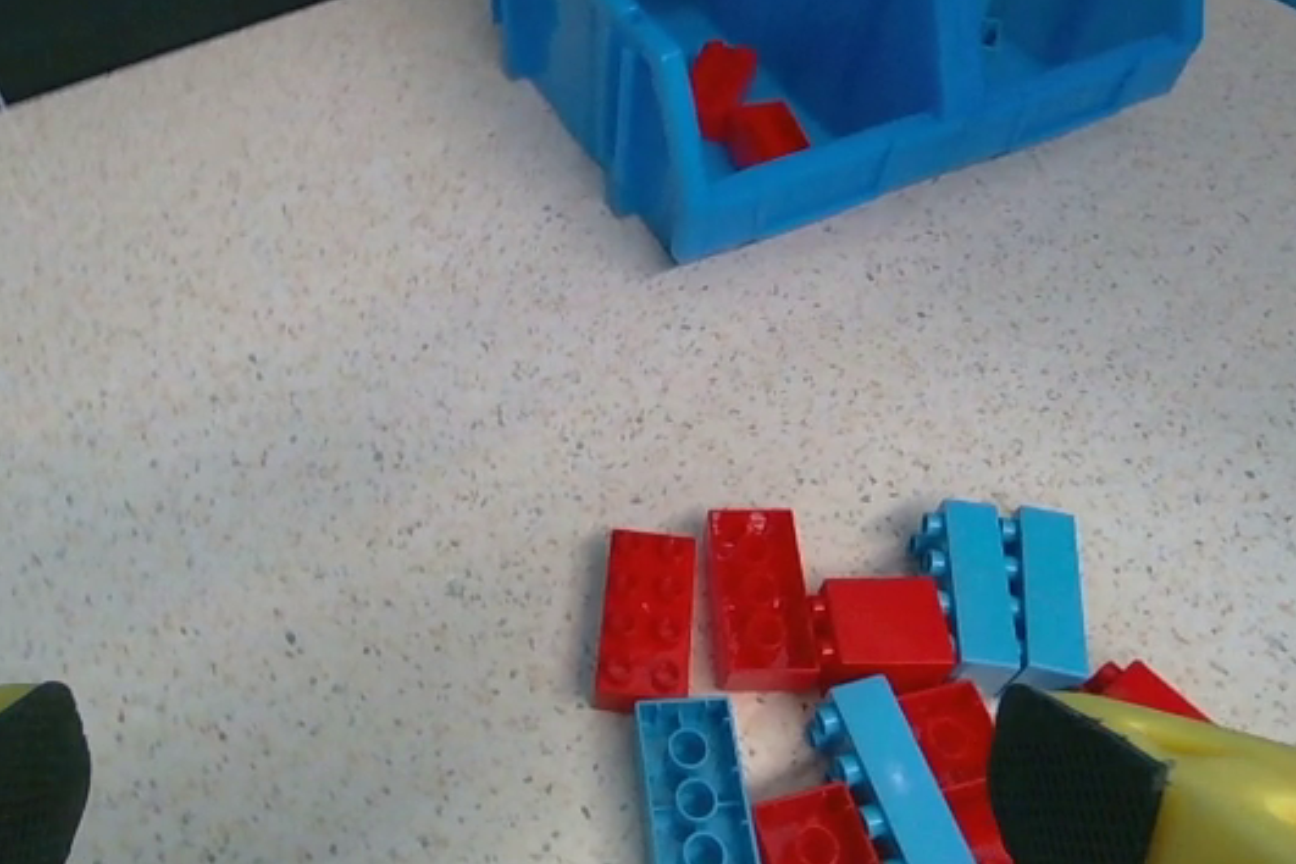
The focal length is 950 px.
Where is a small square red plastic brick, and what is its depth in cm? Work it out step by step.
Location: (877, 623)
Opposite edges: (816, 635), (950, 635)
Size in the image = 950 - 816 = 134 px
True size: about 4.4 cm
Depth = focal length * true size / size in the image = 950 * 4.4 / 134 = 31.2 cm
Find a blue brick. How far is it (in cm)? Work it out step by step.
Location: (704, 860)
Opposite edges: (645, 814), (747, 803)
Size in the image = sqrt((747 - 645)^2 + (814 - 803)^2) = 103 px
True size: about 3.2 cm
Depth = focal length * true size / size in the image = 950 * 3.2 / 103 = 29.5 cm
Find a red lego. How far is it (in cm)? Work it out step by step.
Location: (650, 591)
Opposite edges: (640, 699), (656, 536)
Size in the image = sqrt((656 - 640)^2 + (699 - 536)^2) = 164 px
True size: about 6.1 cm
Depth = focal length * true size / size in the image = 950 * 6.1 / 164 = 35.3 cm
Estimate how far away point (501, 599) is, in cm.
36.3
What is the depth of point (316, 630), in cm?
35.8
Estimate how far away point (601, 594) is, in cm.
36.4
